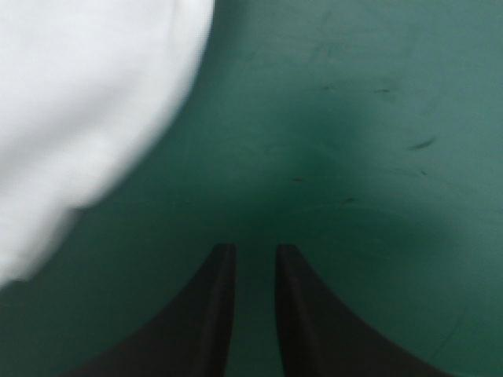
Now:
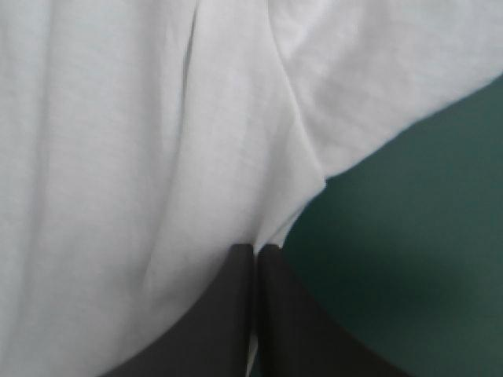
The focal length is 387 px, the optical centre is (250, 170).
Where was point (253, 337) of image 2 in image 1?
on the gripper
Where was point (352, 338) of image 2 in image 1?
on the gripper
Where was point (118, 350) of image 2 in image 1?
out of view
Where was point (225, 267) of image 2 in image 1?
on the gripper
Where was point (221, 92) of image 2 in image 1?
out of view
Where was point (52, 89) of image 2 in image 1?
out of view
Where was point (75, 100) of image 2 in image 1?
out of view
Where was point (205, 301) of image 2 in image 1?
on the gripper
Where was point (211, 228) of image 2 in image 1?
out of view
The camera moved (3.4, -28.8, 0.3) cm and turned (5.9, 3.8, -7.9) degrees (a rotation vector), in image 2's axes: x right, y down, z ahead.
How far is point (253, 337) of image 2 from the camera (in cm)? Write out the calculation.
Match in image 1: it moves with the camera, so can't triangulate
Depth by eye: about 11.7 cm
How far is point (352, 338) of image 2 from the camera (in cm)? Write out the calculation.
Match in image 1: it moves with the camera, so can't triangulate
Depth by eye: about 7.2 cm
